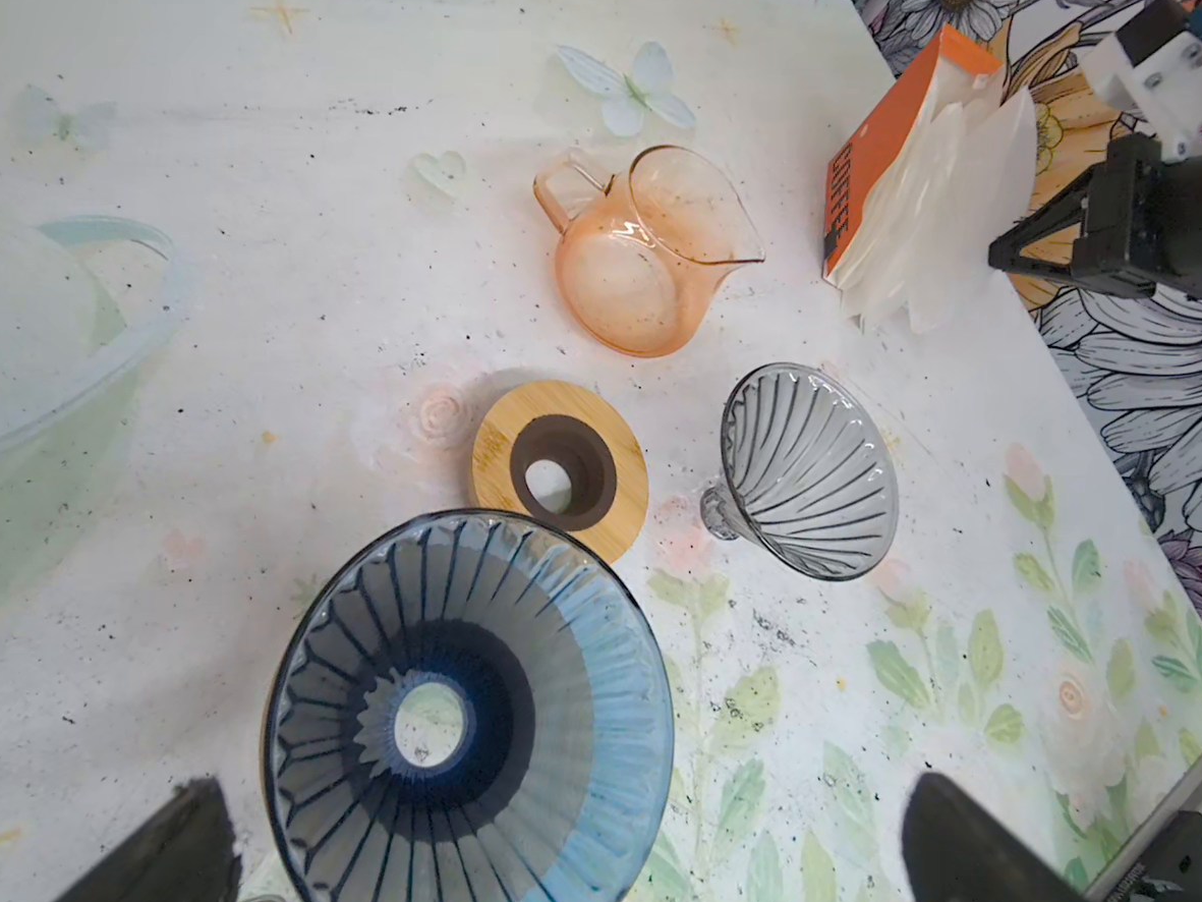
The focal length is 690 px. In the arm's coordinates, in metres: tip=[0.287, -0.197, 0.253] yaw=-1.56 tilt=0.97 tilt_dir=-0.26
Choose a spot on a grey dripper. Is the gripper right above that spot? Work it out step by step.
Grey dripper: pixel (808, 470)
Spot straight below the gripper: (412, 805)
Error right in the picture ≈ 0.225 m
Error up in the picture ≈ 0.156 m
Picture right, in the arm's axes = (cos(yaw), sin(yaw)) = (cos(-1.56), sin(-1.56)) = (0.011, -1.000)
Picture up, in the arm's axes = (-sin(yaw), cos(yaw)) = (1.000, 0.011)
Move = error right * picture right + error up * picture up = 0.225 * (0.011, -1.000) + 0.156 * (1.000, 0.011) = (0.158, -0.223) m
New position = tip + move = (0.287, -0.197) + (0.158, -0.223) = (0.445, -0.420) m
Distance to move = sqrt(0.158^2 + (-0.223)^2) = 0.273 m
Lined up (within 0.02 m)? 0.273 >= 0.02, so no
